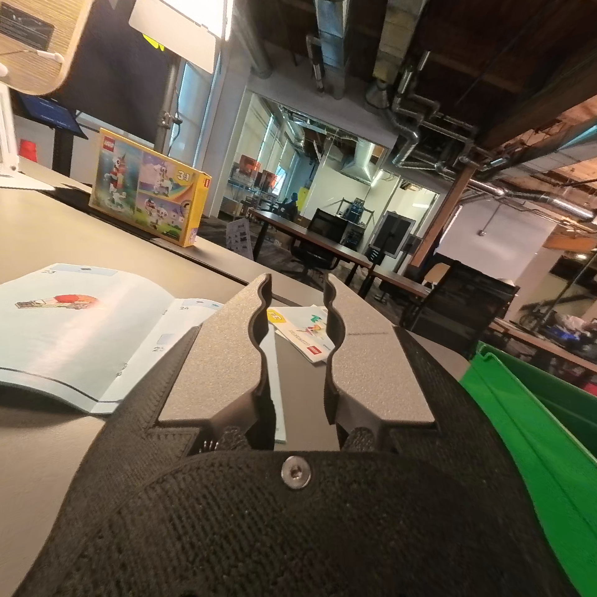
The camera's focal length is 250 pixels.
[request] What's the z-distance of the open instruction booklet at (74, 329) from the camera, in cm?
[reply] I'd say 18.3 cm.
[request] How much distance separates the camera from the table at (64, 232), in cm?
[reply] 34.5 cm or so.
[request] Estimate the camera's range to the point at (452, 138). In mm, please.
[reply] The depth is 4348 mm.
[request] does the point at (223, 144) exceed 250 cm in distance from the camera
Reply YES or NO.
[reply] YES.
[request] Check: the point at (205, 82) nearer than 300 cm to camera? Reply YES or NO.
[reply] NO.
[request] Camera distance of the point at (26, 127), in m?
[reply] Roughly 2.088 m from the viewpoint.
